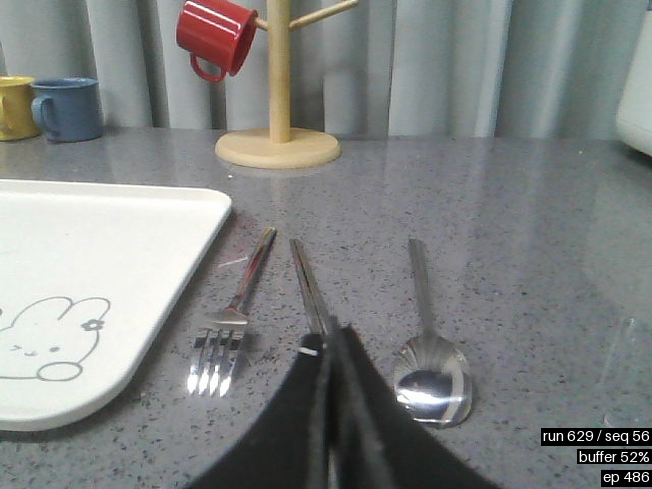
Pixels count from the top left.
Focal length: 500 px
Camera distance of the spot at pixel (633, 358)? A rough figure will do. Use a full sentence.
The spot at pixel (633, 358) has a depth from the camera of 26 centimetres.
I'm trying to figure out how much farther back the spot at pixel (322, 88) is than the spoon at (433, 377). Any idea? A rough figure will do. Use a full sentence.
Taking the spoon at (433, 377) as the reference, the spot at pixel (322, 88) is farther away by 43 centimetres.
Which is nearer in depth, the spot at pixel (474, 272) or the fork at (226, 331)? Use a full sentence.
Comparing how far the spot at pixel (474, 272) and the fork at (226, 331) are from the camera, the nearer is the fork at (226, 331).
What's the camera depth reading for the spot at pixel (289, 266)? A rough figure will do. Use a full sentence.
The camera sees the spot at pixel (289, 266) at a depth of 34 centimetres.
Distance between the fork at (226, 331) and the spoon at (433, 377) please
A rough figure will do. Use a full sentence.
In the real scene, the fork at (226, 331) and the spoon at (433, 377) are separated by 11 centimetres, point to point.
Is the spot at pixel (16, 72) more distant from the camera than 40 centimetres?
Yes
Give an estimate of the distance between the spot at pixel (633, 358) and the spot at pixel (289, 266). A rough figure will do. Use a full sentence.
In the real scene, the spot at pixel (633, 358) and the spot at pixel (289, 266) are separated by 20 centimetres, point to point.
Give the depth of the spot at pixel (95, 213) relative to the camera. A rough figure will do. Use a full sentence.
Measured from the camera, the spot at pixel (95, 213) is 41 centimetres away.
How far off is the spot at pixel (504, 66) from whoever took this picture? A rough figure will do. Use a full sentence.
From where the picture was taken, the spot at pixel (504, 66) is about 65 centimetres away.
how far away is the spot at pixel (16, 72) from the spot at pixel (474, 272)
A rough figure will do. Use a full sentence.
The spot at pixel (16, 72) lies at a distance from the spot at pixel (474, 272) of about 65 centimetres.
